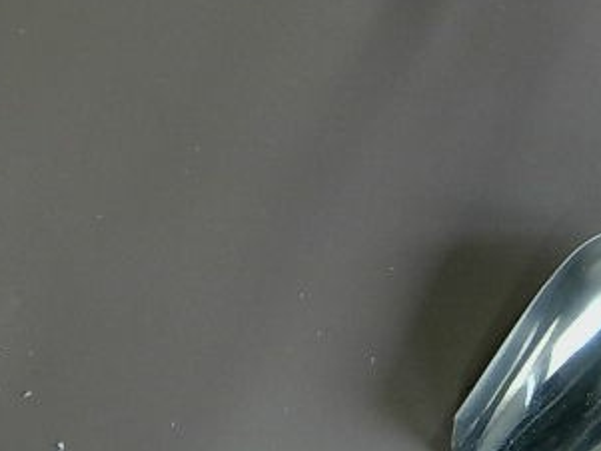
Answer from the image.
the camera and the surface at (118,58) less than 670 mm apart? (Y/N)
Y

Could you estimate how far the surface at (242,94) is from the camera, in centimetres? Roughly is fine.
43 cm.

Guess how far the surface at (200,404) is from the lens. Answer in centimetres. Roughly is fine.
That's 42 cm.

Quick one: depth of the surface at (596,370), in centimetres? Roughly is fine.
Looks like 41 cm.

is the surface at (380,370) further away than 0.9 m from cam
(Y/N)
N

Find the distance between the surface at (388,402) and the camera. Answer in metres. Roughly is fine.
The surface at (388,402) sits about 0.42 m away.

